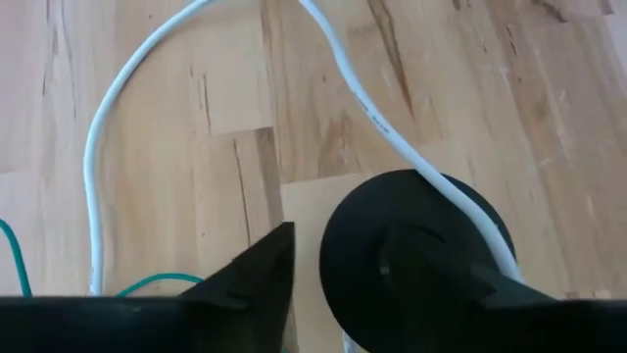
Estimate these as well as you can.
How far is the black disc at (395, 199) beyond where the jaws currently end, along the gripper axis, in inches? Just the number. 0.5
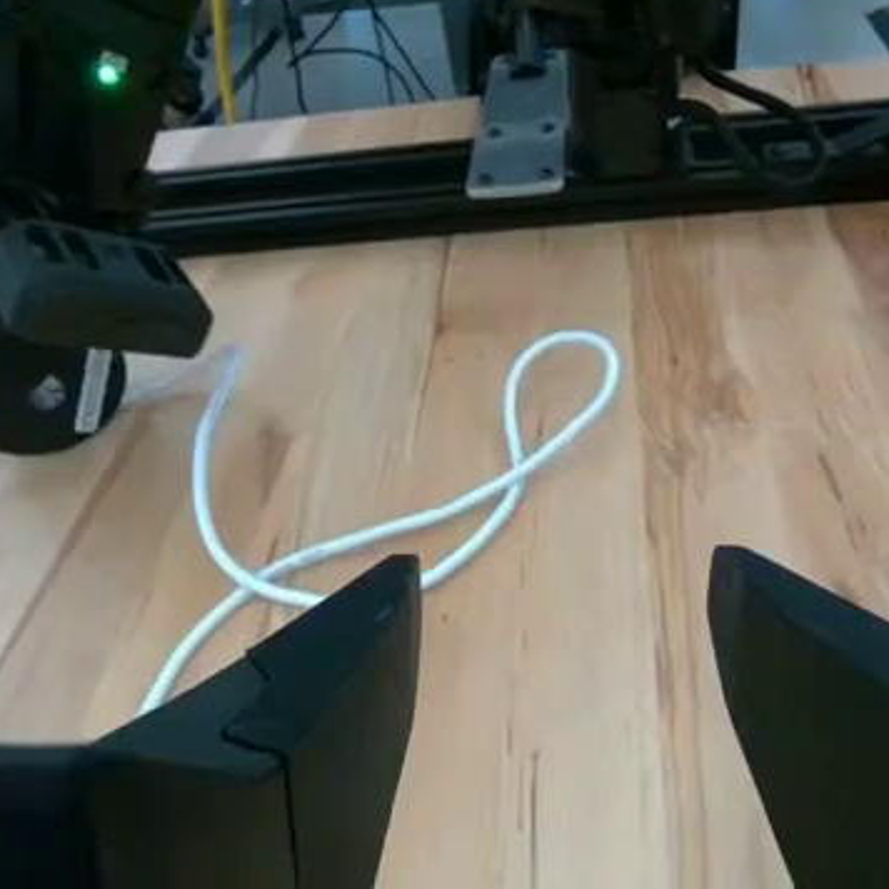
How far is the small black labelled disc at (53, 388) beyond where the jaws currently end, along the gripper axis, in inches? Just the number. 8.4
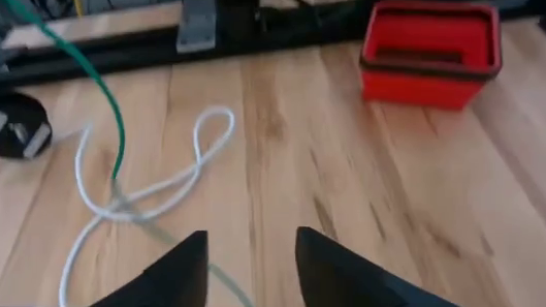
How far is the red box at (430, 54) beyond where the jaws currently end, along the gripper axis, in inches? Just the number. 11.6
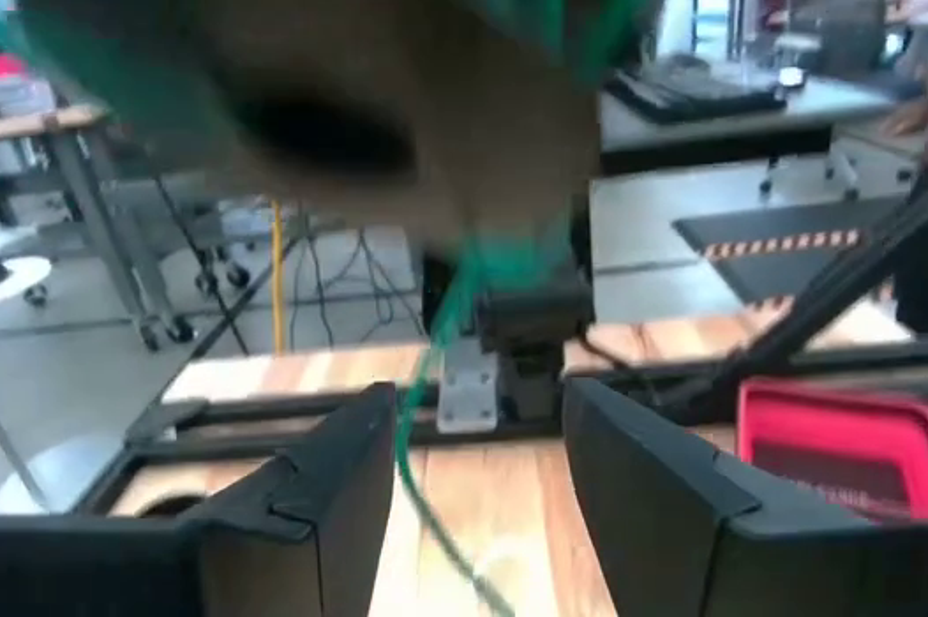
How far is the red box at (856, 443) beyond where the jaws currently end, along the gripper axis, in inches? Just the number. 9.4
